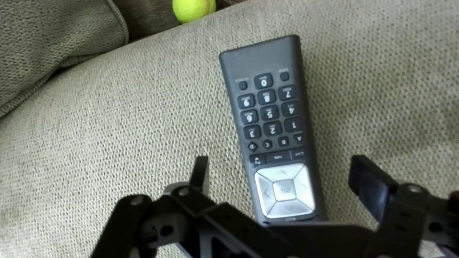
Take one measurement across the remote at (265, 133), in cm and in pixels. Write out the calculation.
Real size ~ 4.6 cm
Edge pixels: (238, 138), (312, 127)
Size in the image = sqrt((312 - 238)**2 + (138 - 127)**2) = 75 px
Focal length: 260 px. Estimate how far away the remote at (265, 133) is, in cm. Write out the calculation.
Depth = focal length * real size / size in the image = 260 * 4.6 / 75 = 15.9 cm
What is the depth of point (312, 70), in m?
0.183
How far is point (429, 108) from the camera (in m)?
0.166
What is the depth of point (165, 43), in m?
0.251
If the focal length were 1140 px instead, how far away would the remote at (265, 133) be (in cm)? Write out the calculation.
Depth = focal length * real size / size in the image = 1140 * 4.6 / 75 = 69.9 cm
